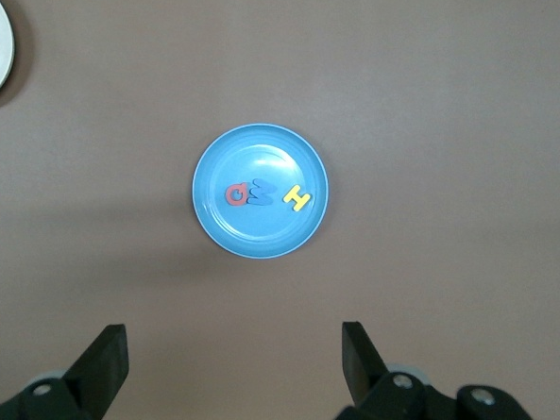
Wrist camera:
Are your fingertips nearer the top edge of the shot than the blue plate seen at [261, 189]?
No.
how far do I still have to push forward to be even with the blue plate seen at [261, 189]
Approximately 0.388 m.
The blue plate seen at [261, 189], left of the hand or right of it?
Right, as far as I can tell.
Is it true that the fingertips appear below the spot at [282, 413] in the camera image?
No.
